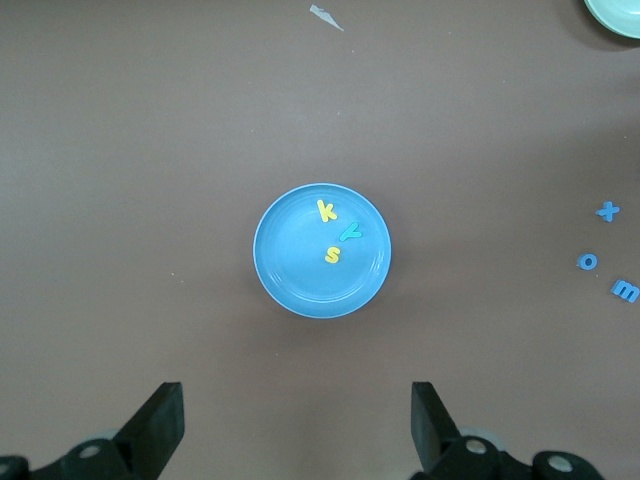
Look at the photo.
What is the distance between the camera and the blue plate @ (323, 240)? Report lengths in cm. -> Looks like 57.0 centimeters.
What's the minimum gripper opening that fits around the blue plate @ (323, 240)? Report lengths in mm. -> 196 millimeters
